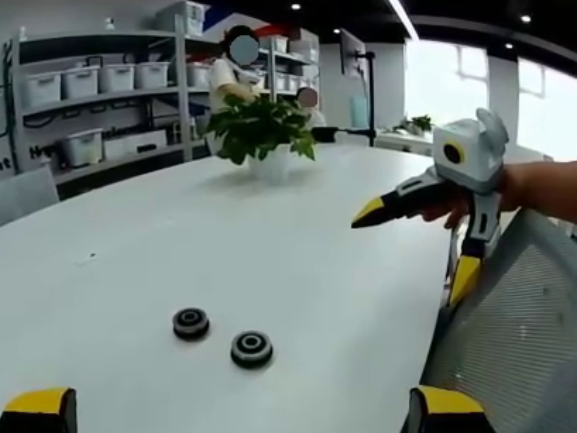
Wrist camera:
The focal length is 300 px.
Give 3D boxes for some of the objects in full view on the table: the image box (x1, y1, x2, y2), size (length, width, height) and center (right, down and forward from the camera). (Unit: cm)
black round wheel: [231, 331, 274, 370], [4.1, 3.4, 2.2], [-3.4, 14.3, 28.8] cm

